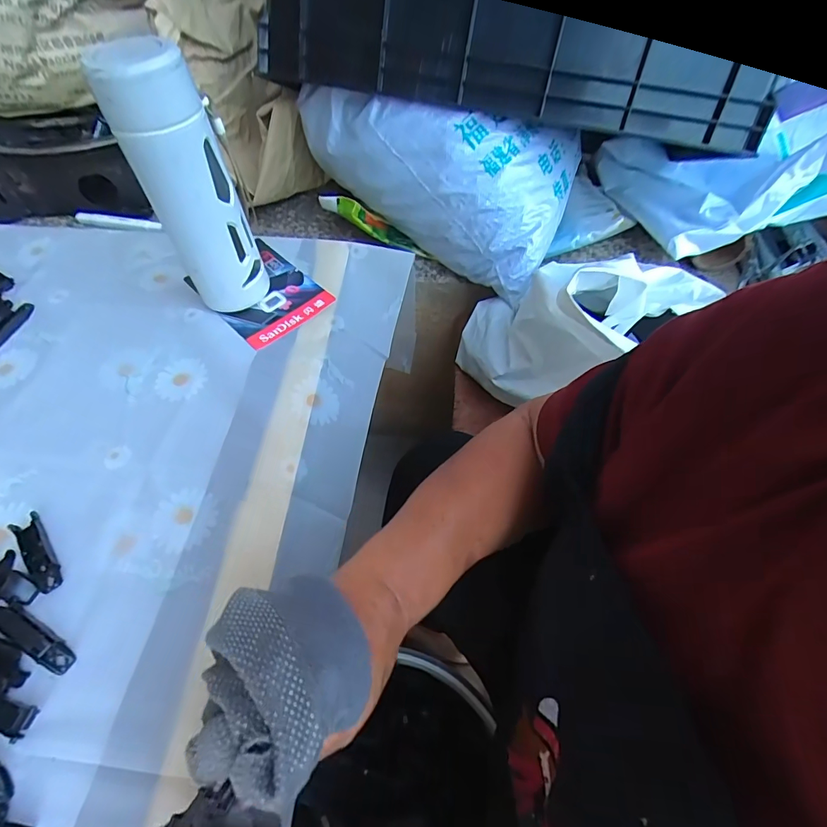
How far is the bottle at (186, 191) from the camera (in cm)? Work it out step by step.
Edge pixels: (113, 39), (257, 305)
True span ≈ 26.8 cm
Span in pixels = √((257 − 113)² + (305 − 39)²) = 302 px
Focal length ≈ 440 px
Distance from the camera = focal length × true span / span in pixels = 440 × 26.8 / 302 = 39.0 cm
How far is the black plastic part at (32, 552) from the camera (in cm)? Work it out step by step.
Edge pixels: (29, 515), (59, 586)
True span ≈ 5.6 cm
Span in pixels = √((59 − 29)² + (586 − 515)²) = 77 px
Distance from the camera = focal length × true span / span in pixels = 440 × 5.6 / 77 = 32.0 cm
